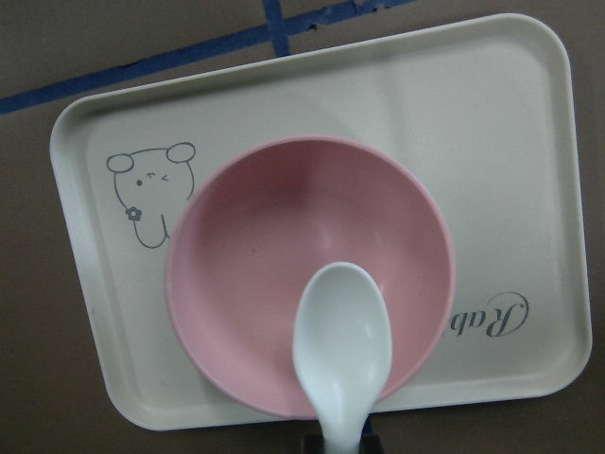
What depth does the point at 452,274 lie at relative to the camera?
205mm

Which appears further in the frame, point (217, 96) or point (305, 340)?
point (217, 96)

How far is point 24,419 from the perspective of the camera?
321mm

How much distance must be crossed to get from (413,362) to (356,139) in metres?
0.131

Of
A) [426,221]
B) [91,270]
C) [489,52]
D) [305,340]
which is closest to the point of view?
[305,340]

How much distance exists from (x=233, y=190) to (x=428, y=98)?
0.128m

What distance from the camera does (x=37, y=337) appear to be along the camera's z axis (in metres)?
0.309

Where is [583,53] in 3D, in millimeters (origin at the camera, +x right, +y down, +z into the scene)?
(156, -96, 243)

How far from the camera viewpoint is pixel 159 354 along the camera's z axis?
0.981 feet

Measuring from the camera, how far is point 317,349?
182mm

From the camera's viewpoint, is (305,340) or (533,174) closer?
(305,340)

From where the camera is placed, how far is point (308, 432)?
0.296m

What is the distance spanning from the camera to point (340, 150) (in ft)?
0.658

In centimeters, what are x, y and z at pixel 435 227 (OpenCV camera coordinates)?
(6.2, 0.1, 20.6)

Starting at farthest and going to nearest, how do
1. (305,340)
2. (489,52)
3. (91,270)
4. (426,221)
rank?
(91,270), (489,52), (426,221), (305,340)

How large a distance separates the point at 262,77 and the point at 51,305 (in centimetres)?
21.4

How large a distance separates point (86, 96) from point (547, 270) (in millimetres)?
307

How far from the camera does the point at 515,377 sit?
0.274 meters

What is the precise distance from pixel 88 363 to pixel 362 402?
0.225 m

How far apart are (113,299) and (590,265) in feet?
0.992

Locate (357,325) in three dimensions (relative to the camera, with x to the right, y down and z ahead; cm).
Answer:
(2.3, 4.2, 18.5)

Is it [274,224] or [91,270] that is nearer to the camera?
[274,224]

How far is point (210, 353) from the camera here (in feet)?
0.725
